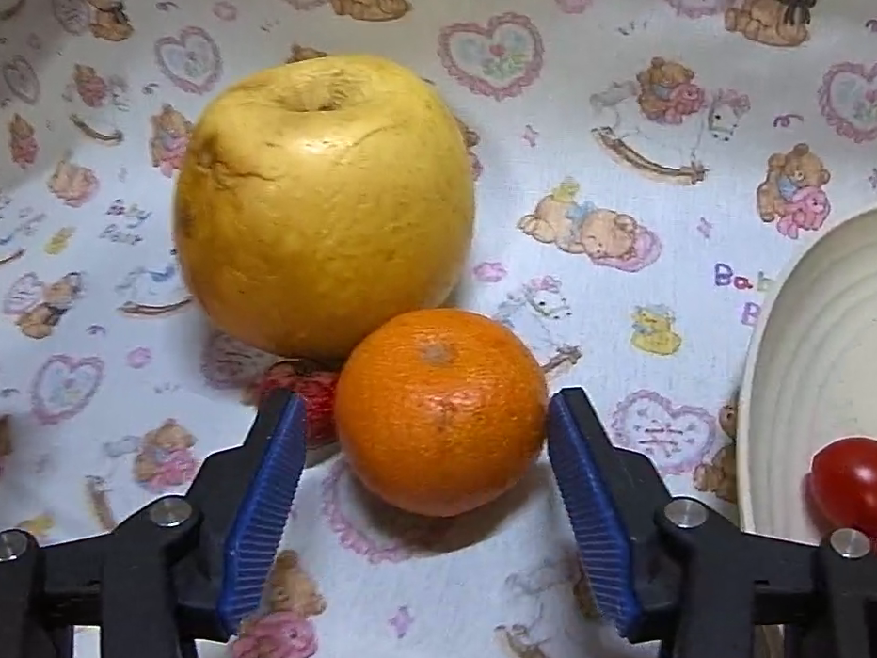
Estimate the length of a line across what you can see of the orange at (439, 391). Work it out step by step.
Actual span ~ 4.7 cm
Endpoints: (439, 308), (439, 517)
Span in pixels = 517 - 308 = 209 px
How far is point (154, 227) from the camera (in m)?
0.24
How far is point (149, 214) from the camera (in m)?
0.24
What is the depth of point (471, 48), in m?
0.19
